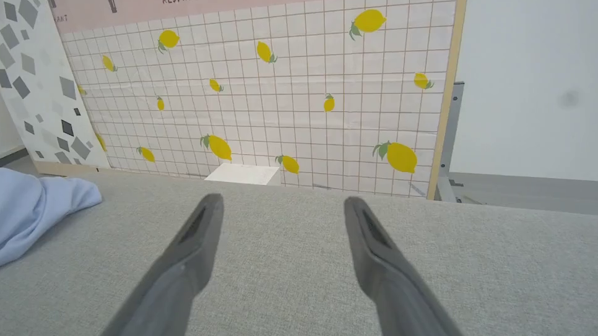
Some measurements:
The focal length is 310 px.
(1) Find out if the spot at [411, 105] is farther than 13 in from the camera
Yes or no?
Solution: yes
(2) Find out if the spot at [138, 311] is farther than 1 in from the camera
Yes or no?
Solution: yes
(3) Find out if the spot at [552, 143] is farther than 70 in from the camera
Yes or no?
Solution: no
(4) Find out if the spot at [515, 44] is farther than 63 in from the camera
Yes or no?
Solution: no
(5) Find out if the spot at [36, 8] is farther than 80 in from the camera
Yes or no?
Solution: no
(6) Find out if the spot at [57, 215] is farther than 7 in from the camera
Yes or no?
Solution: yes
